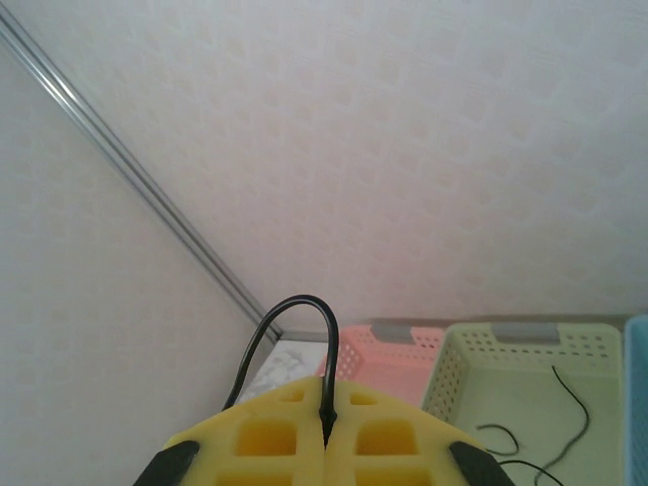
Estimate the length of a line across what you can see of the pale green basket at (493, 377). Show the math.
True size ≈ 16.1 cm
Edge pixels: (522, 459), (524, 323)
Size in pixels = √((524 - 522)² + (459 - 323)²) = 136 px
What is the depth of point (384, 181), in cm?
51.9
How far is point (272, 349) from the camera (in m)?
0.978
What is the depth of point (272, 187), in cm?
63.6
